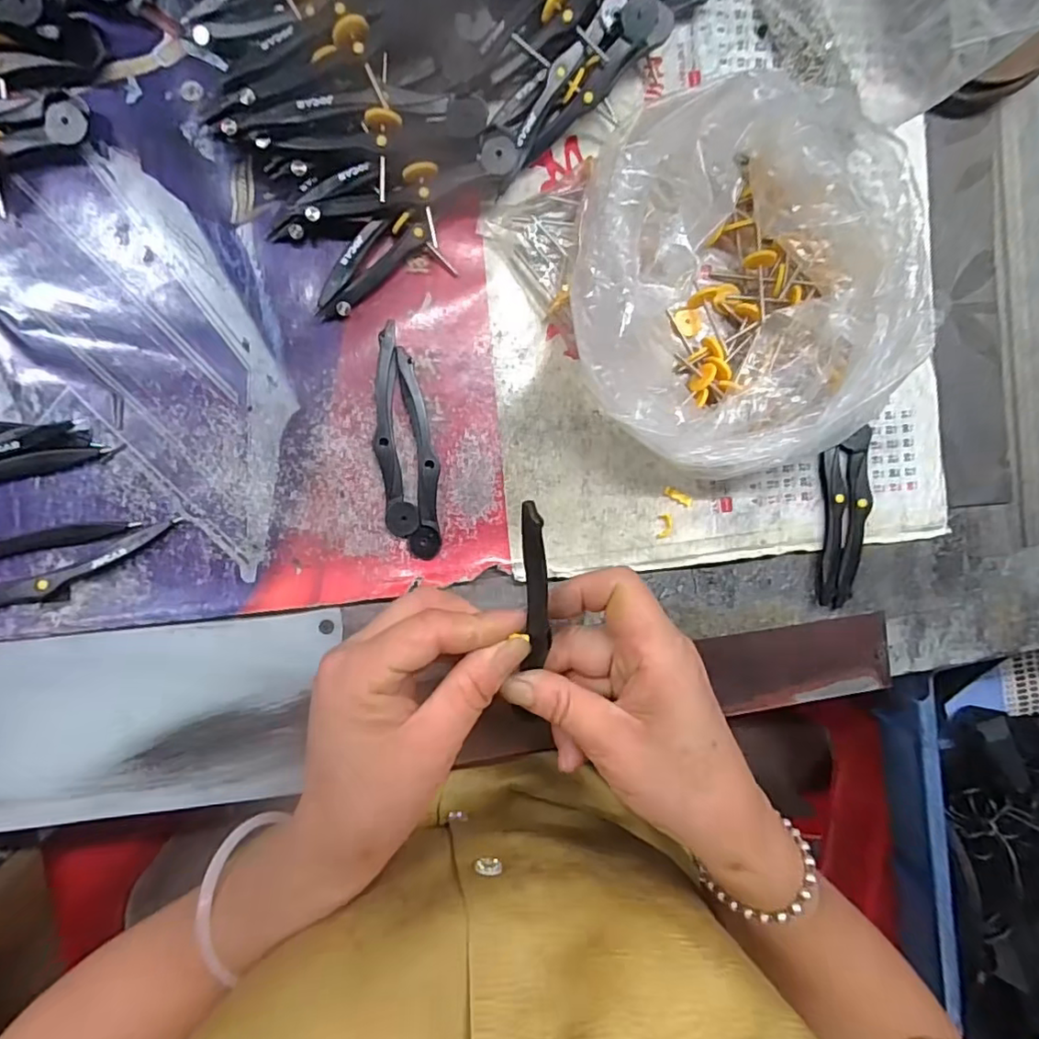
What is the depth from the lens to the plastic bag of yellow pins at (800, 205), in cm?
30.4
